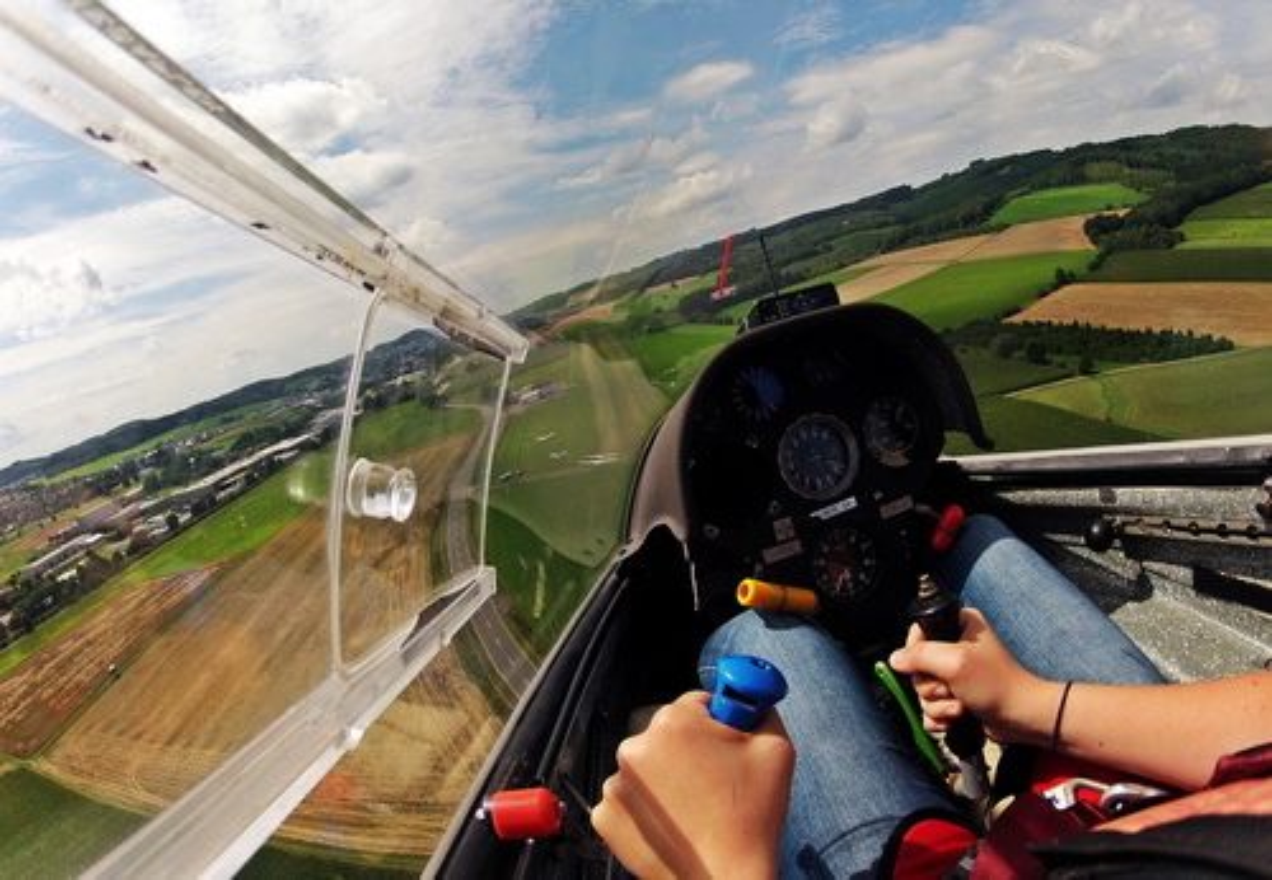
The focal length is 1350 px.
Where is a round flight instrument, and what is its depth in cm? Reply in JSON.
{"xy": [817, 456], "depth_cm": 145.9}
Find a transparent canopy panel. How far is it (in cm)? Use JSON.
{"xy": [410, 476], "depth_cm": 85.1}
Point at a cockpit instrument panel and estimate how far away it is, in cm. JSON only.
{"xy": [810, 466], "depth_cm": 145.0}
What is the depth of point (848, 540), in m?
1.44
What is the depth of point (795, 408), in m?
1.45
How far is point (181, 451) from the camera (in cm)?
63.4
